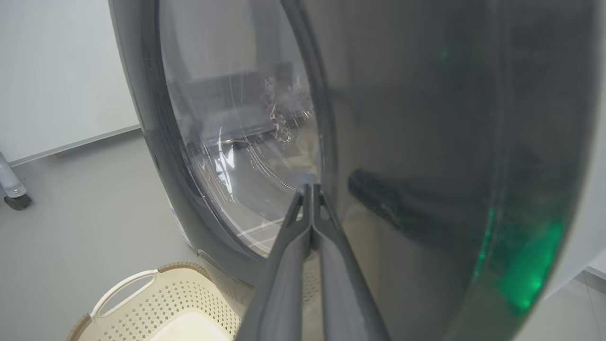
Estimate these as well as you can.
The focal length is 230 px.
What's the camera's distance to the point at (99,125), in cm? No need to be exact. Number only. 85
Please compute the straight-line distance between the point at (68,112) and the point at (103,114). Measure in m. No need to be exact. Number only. 0.11
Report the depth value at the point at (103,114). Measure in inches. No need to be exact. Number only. 34
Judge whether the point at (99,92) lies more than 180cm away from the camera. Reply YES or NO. NO
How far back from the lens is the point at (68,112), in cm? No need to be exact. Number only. 80
